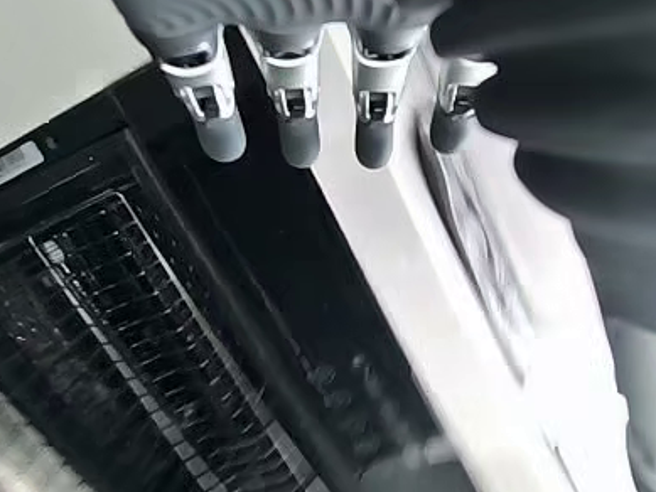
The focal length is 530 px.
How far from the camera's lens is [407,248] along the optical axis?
0.961 ft

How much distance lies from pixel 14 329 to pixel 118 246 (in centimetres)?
14.3

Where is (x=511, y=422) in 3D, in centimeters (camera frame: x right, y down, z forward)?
(12.1, 11.6, 33.8)

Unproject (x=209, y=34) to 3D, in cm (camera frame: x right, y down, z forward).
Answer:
(-2.4, -4.4, 11.2)

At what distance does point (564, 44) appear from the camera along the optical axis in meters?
0.060

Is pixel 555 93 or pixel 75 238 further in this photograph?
pixel 75 238

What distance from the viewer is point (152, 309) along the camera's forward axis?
442 millimetres

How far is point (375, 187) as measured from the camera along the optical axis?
0.282 metres

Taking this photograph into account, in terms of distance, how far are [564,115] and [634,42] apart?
0.012 metres

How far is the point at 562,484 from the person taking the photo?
0.368 m

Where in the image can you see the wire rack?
[88, 358]

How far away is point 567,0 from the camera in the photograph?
0.057 m

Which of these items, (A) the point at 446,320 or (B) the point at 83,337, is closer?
(A) the point at 446,320

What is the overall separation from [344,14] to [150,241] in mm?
339

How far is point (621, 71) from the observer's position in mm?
59

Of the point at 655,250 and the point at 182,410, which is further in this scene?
the point at 182,410

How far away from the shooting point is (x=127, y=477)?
0.549 meters

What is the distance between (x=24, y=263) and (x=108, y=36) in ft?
0.691
